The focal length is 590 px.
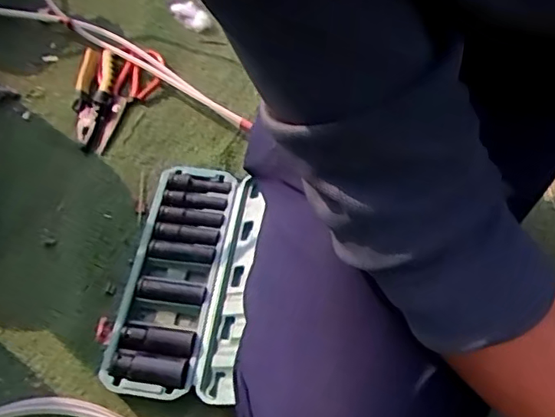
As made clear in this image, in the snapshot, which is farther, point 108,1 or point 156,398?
point 108,1

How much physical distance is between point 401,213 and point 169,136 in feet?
1.89

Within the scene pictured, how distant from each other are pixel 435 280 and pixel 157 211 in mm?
479

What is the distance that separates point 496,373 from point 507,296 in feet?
0.15

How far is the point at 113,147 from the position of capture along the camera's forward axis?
31.02 inches

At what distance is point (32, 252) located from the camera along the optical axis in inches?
27.87

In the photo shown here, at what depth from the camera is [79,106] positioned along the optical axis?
2.761 feet

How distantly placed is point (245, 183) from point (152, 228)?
12.8 centimetres

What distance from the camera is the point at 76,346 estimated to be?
65.2cm

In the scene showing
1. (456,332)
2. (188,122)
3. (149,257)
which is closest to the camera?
(456,332)

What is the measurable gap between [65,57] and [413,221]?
0.79 metres

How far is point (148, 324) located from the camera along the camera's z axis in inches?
25.26

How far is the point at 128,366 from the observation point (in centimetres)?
61.3

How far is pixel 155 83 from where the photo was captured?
0.86 metres

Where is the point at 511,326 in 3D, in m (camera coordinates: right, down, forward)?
(0.123, 0.062, 0.307)

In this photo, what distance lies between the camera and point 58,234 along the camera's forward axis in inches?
28.33

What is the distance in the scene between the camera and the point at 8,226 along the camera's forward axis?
0.75m

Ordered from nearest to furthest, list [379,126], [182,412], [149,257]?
[379,126], [182,412], [149,257]

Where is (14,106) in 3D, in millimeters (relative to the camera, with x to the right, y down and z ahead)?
(-396, -153, 879)

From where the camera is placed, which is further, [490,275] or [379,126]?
[490,275]

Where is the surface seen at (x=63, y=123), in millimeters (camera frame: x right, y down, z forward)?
(-306, -121, 836)

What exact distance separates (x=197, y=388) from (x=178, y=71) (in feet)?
1.57

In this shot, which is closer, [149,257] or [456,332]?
[456,332]
